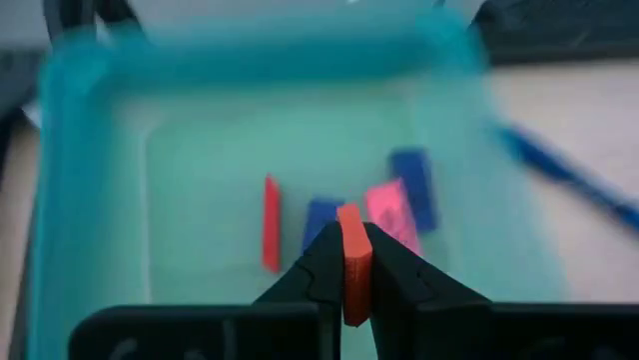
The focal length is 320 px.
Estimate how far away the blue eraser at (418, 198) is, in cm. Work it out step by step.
Physical size ≈ 4.9 cm
Endpoints: (406, 149), (426, 231)
Apparent size = sqrt((426 - 406)^2 + (231 - 149)^2) = 84 px
Distance = focal length * physical size / apparent size = 320 * 4.9 / 84 = 18.7 cm
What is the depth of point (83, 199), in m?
0.158
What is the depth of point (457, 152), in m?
0.201
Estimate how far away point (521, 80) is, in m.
0.217
